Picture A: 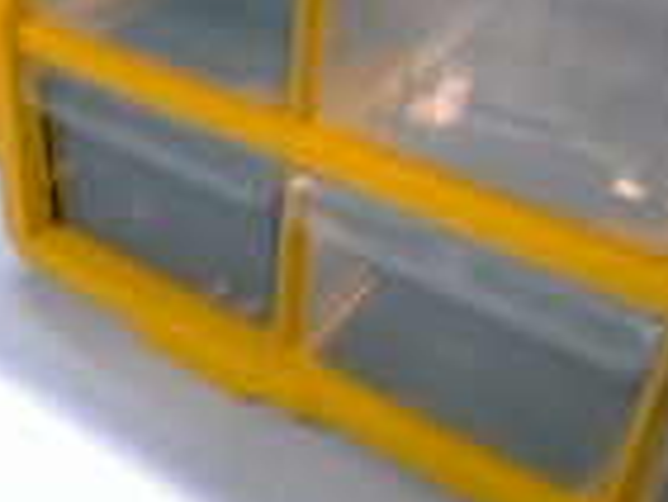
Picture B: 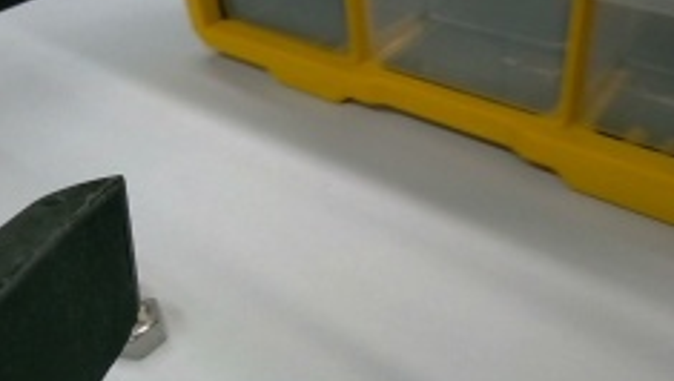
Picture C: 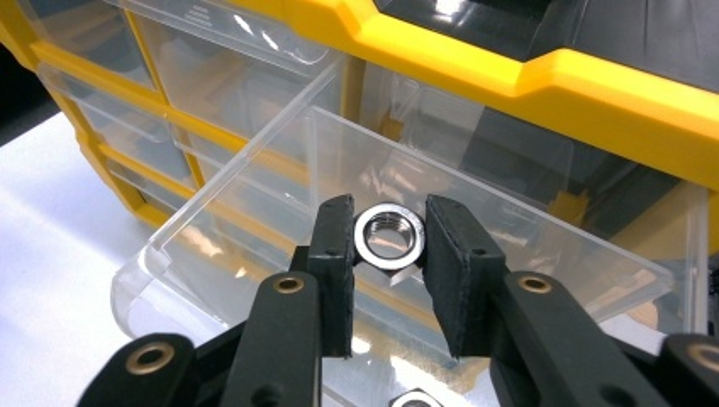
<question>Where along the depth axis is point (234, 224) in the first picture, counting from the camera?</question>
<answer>That's 0.363 meters.</answer>
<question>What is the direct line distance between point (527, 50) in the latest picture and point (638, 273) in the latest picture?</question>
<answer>About 0.075 meters apart.</answer>
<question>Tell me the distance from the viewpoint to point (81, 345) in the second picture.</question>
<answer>I'd estimate 0.081 meters.</answer>
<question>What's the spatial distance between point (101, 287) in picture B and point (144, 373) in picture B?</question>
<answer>Looks like 0.162 meters.</answer>
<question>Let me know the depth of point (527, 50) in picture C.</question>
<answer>Roughly 0.119 meters.</answer>
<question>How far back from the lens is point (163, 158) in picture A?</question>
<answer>0.345 meters or so.</answer>
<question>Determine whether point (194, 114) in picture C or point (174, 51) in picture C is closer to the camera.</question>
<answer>Point (174, 51) in picture C, I think.</answer>
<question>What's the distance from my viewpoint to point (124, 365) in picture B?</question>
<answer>Point (124, 365) in picture B sits about 0.238 meters away.</answer>
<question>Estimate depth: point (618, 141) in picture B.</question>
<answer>Depth: 0.265 meters.</answer>
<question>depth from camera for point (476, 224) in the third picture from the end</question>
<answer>It's about 0.294 meters away.</answer>
